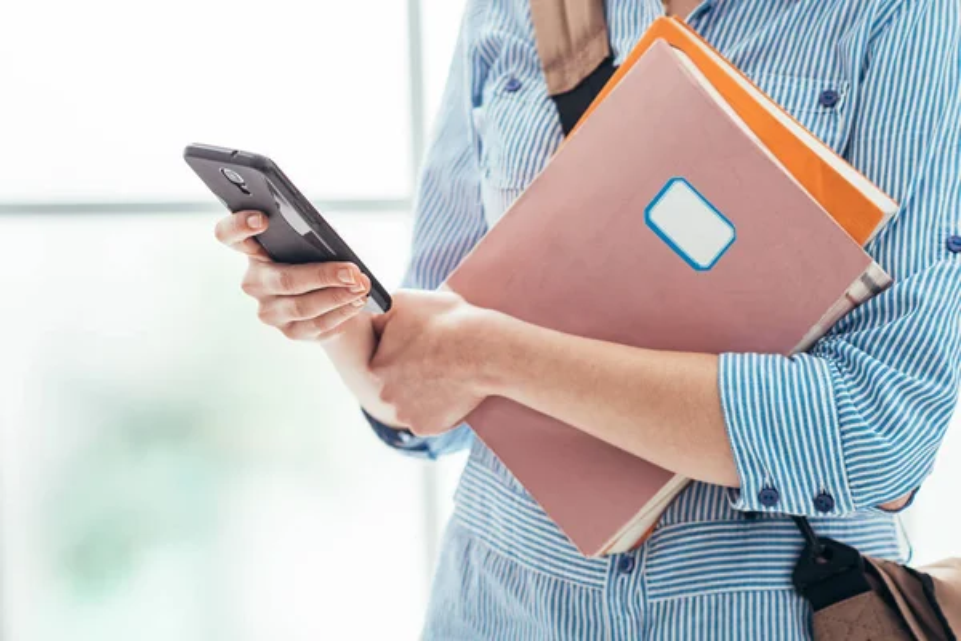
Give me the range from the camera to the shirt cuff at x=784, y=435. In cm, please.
75.3 centimeters
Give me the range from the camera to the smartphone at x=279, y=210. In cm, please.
76.1 centimeters
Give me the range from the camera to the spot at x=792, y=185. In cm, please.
73.6 centimeters
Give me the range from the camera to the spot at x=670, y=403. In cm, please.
75.9 centimeters
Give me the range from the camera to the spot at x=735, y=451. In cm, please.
75.6 centimeters
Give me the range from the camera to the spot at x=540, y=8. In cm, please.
89.8 centimeters
